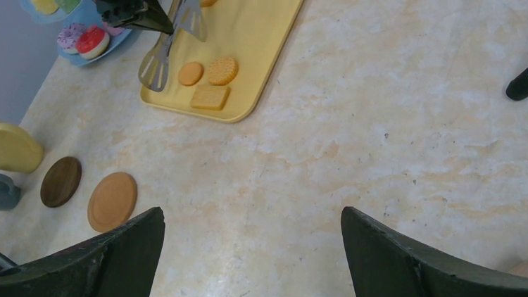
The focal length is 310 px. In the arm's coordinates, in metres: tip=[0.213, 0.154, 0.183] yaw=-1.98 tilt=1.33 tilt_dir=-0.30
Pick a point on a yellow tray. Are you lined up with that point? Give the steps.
Yellow tray: pixel (248, 24)
Going straight down, the gripper lands at: (328, 263)
Gap right in the image ≈ -0.082 m
Gap up in the image ≈ 0.350 m
Image right, in the arm's axes = (cos(yaw), sin(yaw)) = (cos(-1.98), sin(-1.98)) = (-0.398, -0.917)
Image up, in the arm's axes = (-sin(yaw), cos(yaw)) = (0.917, -0.398)
Move = gap right · image right + gap up · image up = -0.082 · (-0.398, -0.917) + 0.350 · (0.917, -0.398) = (0.354, -0.064) m
Target = tip + move = (0.213, 0.154) + (0.354, -0.064) = (0.567, 0.090) m
Length of the move = √(0.354² + (-0.064)²) = 0.360 m
Lined up (within 0.02 m)? 0.360 ≥ 0.02, so no
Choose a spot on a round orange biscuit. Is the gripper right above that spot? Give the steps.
Round orange biscuit: pixel (222, 70)
Going straight down, the gripper lands at: (328, 263)
Gap right in the image ≈ -0.119 m
Gap up in the image ≈ 0.266 m
Image right, in the arm's axes = (cos(yaw), sin(yaw)) = (cos(-1.98), sin(-1.98)) = (-0.398, -0.917)
Image up, in the arm's axes = (-sin(yaw), cos(yaw)) = (0.917, -0.398)
Move = gap right · image right + gap up · image up = -0.119 · (-0.398, -0.917) + 0.266 · (0.917, -0.398) = (0.291, 0.003) m
Target = tip + move = (0.213, 0.154) + (0.291, 0.003) = (0.504, 0.157) m
Length of the move = √(0.291² + 0.003²) = 0.291 m
Lined up (within 0.02 m)? 0.291 ≥ 0.02, so no
